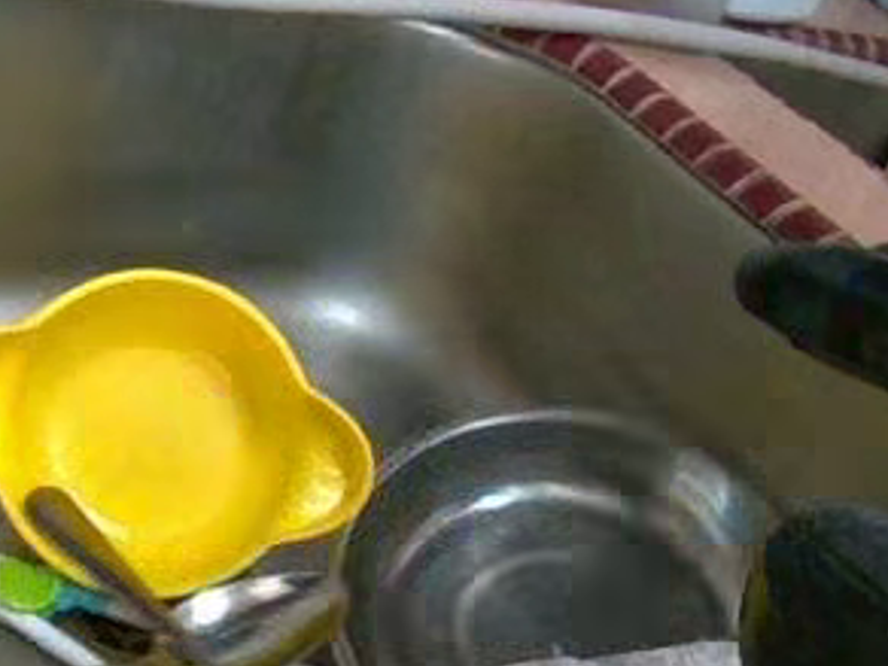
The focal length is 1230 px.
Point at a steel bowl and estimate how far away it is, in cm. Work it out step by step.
Location: (545, 533)
Edges: (338, 565), (769, 505)
Size in pixels = √((769 − 338)² + (565 − 505)²) = 435 px
True size ≈ 14.8 cm
Depth = focal length × true size / size in pixels = 1230 × 14.8 / 435 = 41.8 cm
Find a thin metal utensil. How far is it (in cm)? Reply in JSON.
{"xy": [53, 509], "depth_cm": 40.3}
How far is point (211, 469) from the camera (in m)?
0.422
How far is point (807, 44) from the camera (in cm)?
57.6
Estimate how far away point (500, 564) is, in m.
0.433
